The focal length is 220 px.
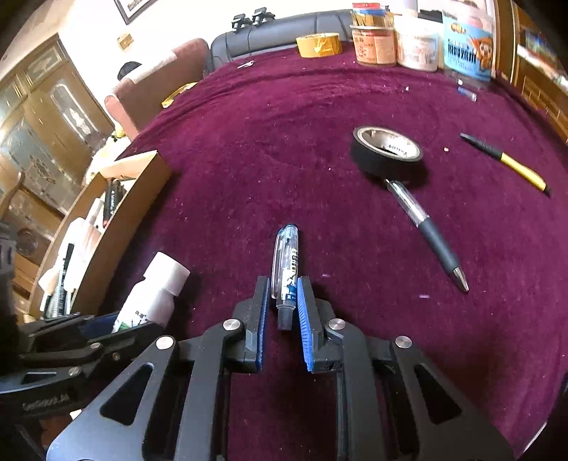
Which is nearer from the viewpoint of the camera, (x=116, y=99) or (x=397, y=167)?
(x=397, y=167)

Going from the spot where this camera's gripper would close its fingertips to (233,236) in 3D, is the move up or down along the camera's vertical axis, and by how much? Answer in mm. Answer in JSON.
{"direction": "up", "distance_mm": 33}

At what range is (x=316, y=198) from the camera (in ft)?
0.527

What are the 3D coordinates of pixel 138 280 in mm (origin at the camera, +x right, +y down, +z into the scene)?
(-131, 45, 167)

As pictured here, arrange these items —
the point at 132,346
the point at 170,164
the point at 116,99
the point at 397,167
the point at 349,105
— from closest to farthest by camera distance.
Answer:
1. the point at 132,346
2. the point at 397,167
3. the point at 349,105
4. the point at 170,164
5. the point at 116,99

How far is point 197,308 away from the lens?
139mm

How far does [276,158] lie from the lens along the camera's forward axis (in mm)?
199

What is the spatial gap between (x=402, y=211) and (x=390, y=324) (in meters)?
0.077

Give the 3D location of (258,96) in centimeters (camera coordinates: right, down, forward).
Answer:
(-3.7, -21.5, 29.9)

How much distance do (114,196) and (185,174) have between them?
0.115m

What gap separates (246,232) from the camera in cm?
16.2

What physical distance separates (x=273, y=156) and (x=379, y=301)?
0.158 meters

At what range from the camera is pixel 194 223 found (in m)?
0.183

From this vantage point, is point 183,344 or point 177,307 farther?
point 177,307

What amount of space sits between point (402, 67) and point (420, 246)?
1.196 ft

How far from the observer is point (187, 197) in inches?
8.11

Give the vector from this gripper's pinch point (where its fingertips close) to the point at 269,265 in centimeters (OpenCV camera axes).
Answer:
(-0.9, -1.4, 1.3)

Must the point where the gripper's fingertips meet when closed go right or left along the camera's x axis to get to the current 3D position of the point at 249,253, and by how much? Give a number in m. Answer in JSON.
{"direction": "left", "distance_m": 0.024}

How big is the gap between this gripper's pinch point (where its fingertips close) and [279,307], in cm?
1.5

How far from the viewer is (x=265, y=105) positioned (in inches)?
10.70

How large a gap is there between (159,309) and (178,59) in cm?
173.4

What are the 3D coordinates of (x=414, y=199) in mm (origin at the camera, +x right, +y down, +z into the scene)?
(91, -22, 128)

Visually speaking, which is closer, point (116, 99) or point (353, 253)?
point (353, 253)

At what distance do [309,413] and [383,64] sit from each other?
0.476 meters

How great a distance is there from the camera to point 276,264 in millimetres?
133

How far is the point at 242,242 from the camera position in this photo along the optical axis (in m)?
0.158

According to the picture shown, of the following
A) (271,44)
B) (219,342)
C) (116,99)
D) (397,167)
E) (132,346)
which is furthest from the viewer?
(271,44)
